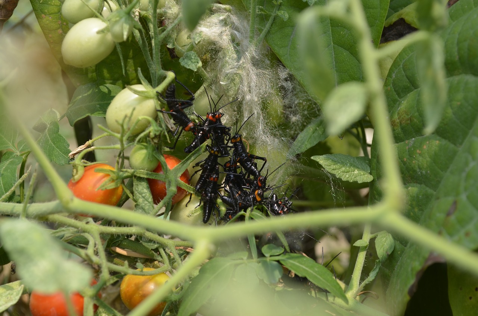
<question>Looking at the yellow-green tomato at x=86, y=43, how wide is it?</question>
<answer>25mm.</answer>
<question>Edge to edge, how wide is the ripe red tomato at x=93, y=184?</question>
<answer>28mm.</answer>
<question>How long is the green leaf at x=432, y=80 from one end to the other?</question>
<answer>35mm.</answer>
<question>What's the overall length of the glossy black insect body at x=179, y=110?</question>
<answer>30mm.</answer>
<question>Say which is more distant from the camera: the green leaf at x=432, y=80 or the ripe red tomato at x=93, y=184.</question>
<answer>The ripe red tomato.</answer>
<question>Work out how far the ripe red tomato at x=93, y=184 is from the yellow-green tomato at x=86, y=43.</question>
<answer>79mm.</answer>
